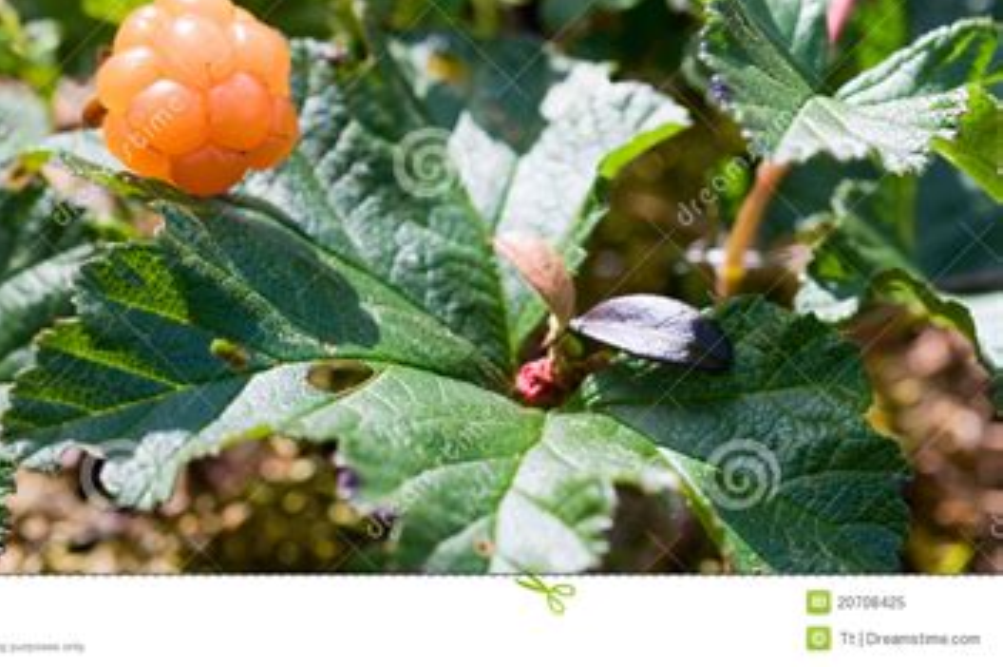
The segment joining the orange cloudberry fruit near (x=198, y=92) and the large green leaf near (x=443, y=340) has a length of 0.036 m.
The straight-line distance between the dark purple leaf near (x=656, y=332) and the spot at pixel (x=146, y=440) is 0.050 m.
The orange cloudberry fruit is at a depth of 0.237 m.
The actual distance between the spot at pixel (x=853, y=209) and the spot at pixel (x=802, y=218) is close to 0.011 m.
